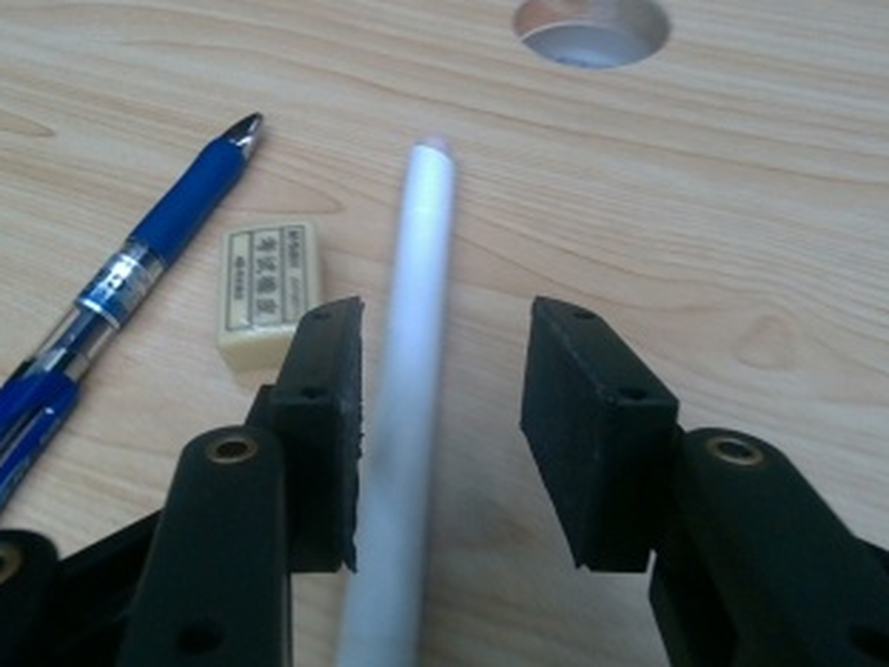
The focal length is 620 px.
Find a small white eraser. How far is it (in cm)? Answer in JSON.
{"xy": [269, 252], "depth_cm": 14.2}
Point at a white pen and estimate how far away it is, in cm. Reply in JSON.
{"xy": [383, 608], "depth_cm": 10.6}
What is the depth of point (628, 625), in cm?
10.7
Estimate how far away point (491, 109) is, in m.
0.182
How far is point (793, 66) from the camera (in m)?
0.183
